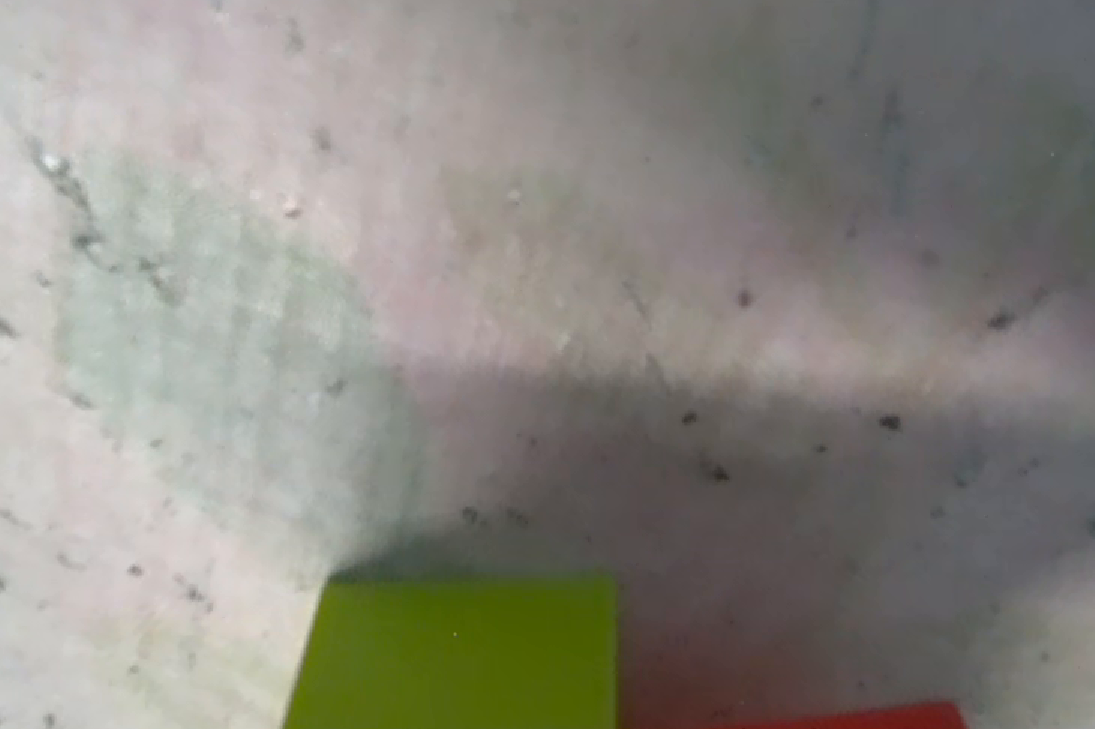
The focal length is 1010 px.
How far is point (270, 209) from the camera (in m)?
0.085
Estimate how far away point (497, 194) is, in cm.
8.4
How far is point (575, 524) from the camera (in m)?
0.103
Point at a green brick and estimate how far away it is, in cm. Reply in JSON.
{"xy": [449, 662], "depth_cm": 9.9}
